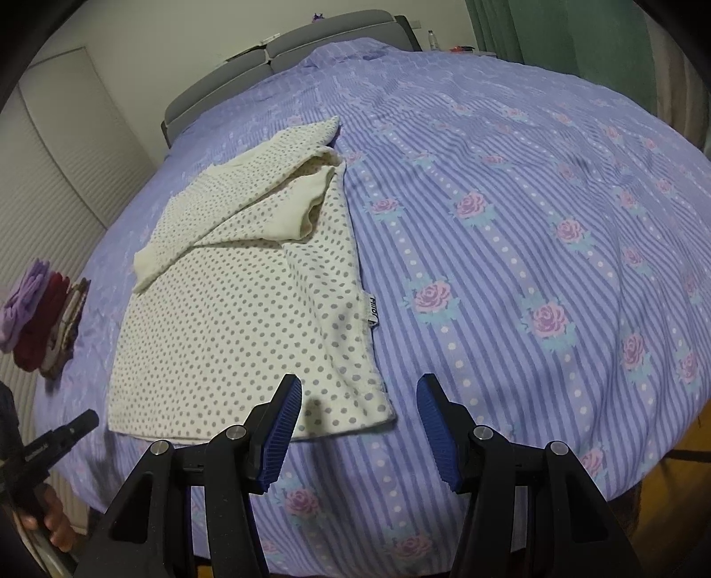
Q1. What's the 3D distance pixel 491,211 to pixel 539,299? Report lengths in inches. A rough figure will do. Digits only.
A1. 3

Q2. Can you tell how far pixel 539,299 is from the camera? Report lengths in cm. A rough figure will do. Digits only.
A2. 12

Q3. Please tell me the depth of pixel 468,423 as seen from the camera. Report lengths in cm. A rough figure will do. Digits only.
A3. 8

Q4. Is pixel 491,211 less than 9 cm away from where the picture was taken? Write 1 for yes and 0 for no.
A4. 0

